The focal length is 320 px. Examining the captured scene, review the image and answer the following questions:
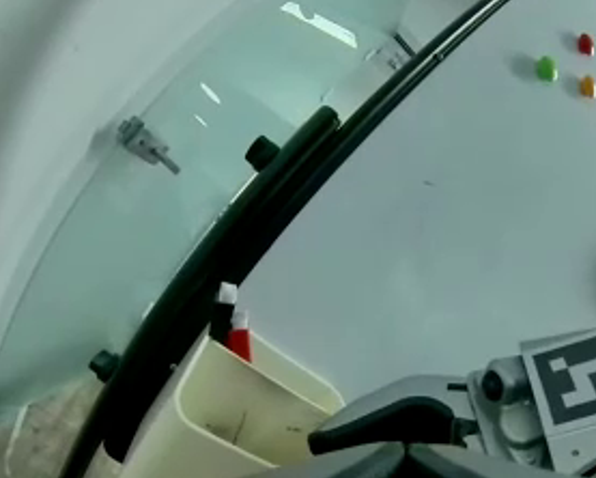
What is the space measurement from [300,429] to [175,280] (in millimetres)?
131

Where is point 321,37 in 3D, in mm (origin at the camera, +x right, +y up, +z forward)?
(52, 789, 1215)

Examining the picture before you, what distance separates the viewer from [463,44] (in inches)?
10.03

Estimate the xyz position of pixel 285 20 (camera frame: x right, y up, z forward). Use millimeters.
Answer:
(-79, 710, 1013)

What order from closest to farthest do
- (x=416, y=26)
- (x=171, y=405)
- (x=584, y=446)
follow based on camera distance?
(x=584, y=446) < (x=171, y=405) < (x=416, y=26)

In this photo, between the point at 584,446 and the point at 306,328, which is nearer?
the point at 584,446

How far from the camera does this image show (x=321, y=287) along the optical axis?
9.91 inches

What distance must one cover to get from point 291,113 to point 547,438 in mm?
1439

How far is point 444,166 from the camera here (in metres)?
0.259

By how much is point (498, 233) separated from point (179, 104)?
35.63 inches

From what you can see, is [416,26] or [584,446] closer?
[584,446]

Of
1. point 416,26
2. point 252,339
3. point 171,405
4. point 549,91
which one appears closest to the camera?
point 171,405

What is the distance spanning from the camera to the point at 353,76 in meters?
1.644

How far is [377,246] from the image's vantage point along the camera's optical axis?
255 mm

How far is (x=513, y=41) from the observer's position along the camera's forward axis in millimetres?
261

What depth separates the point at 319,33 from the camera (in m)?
1.186

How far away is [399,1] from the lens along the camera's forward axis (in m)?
1.413

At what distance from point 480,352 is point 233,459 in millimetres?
249

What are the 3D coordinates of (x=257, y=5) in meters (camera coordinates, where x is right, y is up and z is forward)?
(-0.152, 0.660, 0.877)

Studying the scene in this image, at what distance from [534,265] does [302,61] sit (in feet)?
3.968

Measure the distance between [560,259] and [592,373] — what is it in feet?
0.750

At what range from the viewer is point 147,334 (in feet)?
0.749
